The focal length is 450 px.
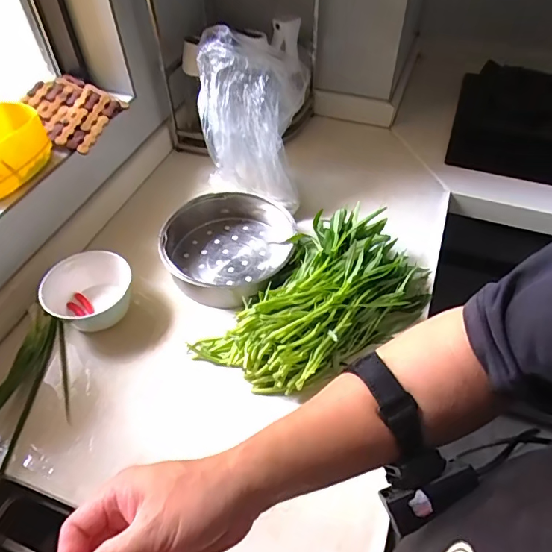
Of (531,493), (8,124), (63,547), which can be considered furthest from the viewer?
(8,124)

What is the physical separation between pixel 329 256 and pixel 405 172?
383 millimetres

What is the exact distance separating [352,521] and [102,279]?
1.592ft

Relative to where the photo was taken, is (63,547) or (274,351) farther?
(274,351)

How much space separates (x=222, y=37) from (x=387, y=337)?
524mm

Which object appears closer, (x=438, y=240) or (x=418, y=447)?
(x=418, y=447)

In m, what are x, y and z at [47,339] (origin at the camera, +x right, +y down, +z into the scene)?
(-0.351, 0.098, 0.689)

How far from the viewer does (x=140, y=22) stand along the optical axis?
0.762 metres

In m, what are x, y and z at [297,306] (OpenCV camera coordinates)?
(0.029, 0.042, 0.605)

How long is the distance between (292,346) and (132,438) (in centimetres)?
23.9

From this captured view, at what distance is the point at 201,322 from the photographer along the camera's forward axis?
2.240 feet

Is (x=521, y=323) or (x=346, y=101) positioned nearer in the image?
(x=521, y=323)

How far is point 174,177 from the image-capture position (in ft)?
3.077

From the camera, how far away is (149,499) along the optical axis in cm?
29.4

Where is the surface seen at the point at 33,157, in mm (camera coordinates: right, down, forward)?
(-352, -173, 653)

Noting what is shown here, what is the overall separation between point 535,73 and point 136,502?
3.739 ft

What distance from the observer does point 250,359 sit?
1.887ft

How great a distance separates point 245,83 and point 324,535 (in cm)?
64.9

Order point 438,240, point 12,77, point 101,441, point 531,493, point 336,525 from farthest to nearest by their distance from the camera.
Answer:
point 12,77
point 438,240
point 101,441
point 336,525
point 531,493

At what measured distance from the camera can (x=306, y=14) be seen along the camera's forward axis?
0.849 meters

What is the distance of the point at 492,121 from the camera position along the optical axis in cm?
98.8

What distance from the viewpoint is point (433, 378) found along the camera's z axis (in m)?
0.328

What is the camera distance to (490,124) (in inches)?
39.38
